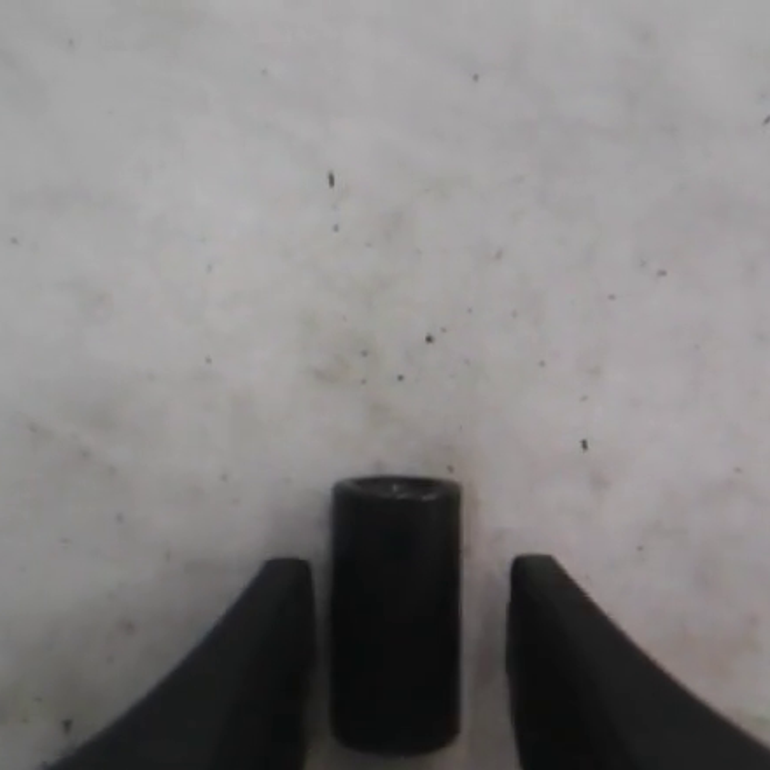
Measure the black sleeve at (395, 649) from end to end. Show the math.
Real span ≈ 3.6 cm
Endpoints: (395, 476), (395, 755)
Span in pixels = 755 - 476 = 279 px
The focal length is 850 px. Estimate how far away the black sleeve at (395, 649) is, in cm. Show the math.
Distance = focal length · real span / span in pixels = 850 · 3.6 / 279 = 11.0 cm
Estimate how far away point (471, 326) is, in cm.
13.0
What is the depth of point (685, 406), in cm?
13.7
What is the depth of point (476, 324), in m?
0.130
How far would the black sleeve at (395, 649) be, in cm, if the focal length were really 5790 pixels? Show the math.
Distance = focal length · real span / span in pixels = 5790 · 3.6 / 279 = 74.7 cm
